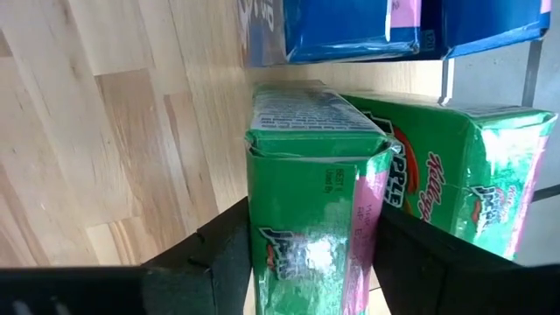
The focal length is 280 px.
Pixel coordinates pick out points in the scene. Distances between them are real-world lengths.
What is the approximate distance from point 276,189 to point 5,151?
24.4cm

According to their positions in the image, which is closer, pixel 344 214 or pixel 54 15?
pixel 344 214

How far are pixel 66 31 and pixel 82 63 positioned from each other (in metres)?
0.022

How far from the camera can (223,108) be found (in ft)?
0.641

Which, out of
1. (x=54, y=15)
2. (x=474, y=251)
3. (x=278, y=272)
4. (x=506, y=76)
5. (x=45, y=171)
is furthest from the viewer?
(x=506, y=76)

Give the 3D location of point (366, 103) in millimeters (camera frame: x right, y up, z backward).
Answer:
(44, 30, -155)

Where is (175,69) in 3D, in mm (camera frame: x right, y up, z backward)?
(-86, 70, -222)

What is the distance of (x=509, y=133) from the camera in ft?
0.338

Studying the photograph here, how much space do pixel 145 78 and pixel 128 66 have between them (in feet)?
0.047

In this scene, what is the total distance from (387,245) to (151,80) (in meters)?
0.209

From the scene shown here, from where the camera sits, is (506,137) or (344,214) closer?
(344,214)

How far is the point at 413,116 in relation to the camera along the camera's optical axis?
125 mm

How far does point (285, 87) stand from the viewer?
17.2cm

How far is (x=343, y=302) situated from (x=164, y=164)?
0.197m

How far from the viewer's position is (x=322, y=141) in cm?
7.4

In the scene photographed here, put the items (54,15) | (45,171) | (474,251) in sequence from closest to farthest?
(474,251) < (54,15) < (45,171)

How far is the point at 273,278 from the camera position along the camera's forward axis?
0.086 meters

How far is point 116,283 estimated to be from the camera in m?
0.035

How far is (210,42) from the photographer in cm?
18.1

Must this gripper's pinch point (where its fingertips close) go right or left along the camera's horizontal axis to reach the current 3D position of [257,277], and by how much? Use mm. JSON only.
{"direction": "left", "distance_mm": 19}

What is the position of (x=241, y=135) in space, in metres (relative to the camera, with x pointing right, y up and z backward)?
(-0.031, 0.017, -0.204)

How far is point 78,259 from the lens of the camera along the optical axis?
0.803ft

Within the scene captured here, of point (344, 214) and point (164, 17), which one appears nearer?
point (344, 214)

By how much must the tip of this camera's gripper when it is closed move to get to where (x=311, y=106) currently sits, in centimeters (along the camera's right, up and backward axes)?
(0.0, 3.9, -0.3)

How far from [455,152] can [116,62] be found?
0.227 m

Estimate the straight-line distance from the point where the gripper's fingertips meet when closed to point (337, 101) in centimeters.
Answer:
4.8

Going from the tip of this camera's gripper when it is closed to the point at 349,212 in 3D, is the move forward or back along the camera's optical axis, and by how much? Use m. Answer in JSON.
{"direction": "back", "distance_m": 0.030}
